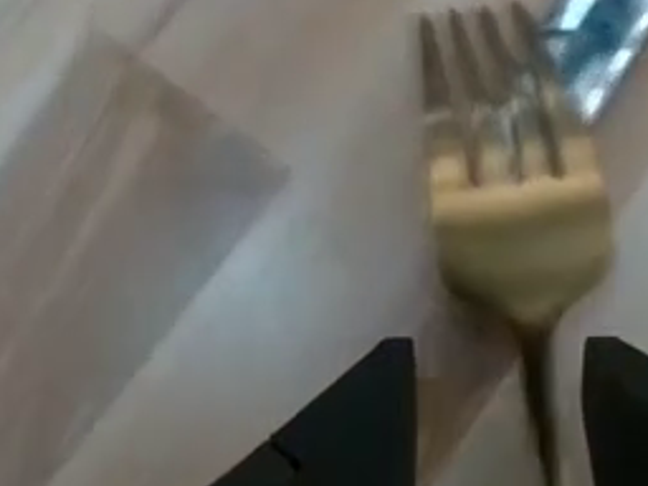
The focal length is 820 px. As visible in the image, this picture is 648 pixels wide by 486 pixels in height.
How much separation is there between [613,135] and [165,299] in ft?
0.24

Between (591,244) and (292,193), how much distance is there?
0.04 meters

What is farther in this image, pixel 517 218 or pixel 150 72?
pixel 150 72

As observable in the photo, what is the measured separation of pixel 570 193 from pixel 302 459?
0.06 m

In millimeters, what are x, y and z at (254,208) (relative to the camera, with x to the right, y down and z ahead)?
(-10, -5, 126)

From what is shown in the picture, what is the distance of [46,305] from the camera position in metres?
0.13

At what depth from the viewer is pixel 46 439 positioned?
0.12 m

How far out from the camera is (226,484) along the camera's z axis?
6.8 cm

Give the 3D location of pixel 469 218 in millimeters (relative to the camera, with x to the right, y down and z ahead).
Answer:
(19, -3, 108)

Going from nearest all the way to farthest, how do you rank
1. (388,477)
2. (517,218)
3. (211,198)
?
(388,477) < (517,218) < (211,198)

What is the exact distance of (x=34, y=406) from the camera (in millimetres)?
124

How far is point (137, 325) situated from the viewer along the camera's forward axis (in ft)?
0.41

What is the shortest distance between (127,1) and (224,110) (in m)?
0.03

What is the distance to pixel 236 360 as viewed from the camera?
12.2cm

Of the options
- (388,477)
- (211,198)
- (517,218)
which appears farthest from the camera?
(211,198)

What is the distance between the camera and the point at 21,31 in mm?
136

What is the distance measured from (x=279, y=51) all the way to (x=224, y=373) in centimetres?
5.1

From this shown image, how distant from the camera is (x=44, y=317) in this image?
0.414 feet

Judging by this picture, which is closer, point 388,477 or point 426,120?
point 388,477

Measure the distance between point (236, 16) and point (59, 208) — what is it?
0.04m

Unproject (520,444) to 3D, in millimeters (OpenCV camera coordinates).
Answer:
(28, 29, 115)

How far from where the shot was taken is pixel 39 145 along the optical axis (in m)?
0.13
